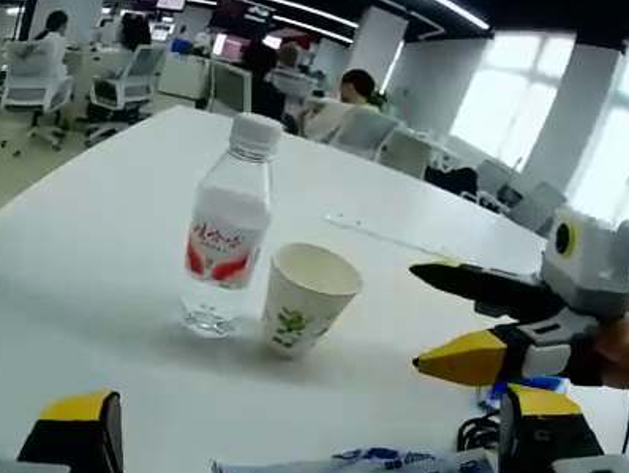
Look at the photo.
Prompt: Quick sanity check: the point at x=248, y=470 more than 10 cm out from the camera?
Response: Yes

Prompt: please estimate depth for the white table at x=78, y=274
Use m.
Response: 0.259 m

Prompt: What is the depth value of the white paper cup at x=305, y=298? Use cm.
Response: 24.0 cm

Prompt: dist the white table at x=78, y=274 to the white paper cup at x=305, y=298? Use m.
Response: 0.220 m

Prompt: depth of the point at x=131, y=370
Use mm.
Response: 205 mm

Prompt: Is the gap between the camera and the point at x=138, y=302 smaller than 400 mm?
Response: Yes

